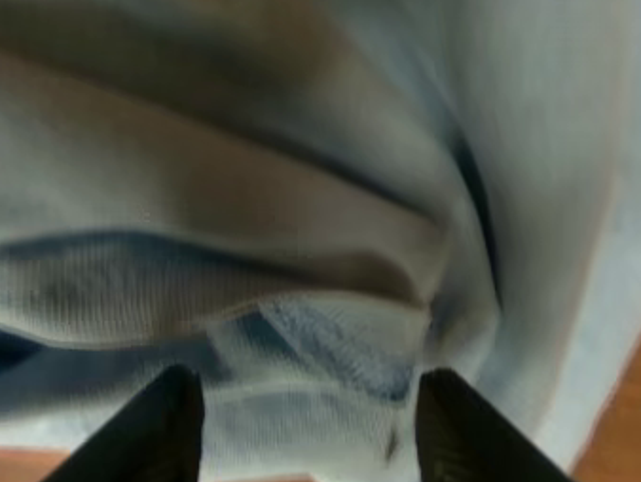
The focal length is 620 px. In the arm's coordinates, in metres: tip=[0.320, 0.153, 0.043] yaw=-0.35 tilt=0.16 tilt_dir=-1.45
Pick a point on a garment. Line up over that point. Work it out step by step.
Garment: pixel (277, 111)
Spot straight below the gripper: (299, 307)
Error right in the image ≈ -0.003 m
Error up in the image ≈ 0.032 m
Image right, in the arm's axes = (cos(yaw), sin(yaw)) = (cos(-0.35), sin(-0.35)) = (0.939, -0.343)
Image up, in the arm's axes = (-sin(yaw), cos(yaw)) = (0.343, 0.939)
Move = error right × image right + error up × image up = -0.003 × (0.939, -0.343) + 0.032 × (0.343, 0.939) = (0.008, 0.031) m
New position = tip + move = (0.320, 0.153) + (0.008, 0.031) = (0.328, 0.184) m
Distance to move = √(0.008² + 0.031²) = 0.032 m
Lined up to begin with (within 0.02 m)? 0.032 ≥ 0.02, so no
